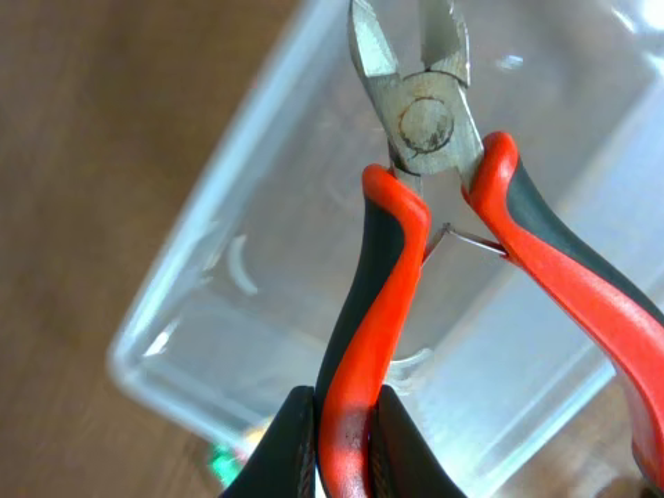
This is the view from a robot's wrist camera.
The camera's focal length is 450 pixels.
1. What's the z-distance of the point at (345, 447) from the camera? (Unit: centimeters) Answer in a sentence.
The depth of the point at (345, 447) is 7.9 cm.
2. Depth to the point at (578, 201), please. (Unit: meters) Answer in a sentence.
From where the picture was taken, the point at (578, 201) is about 0.266 m away.
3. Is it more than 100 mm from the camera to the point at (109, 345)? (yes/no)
Yes.
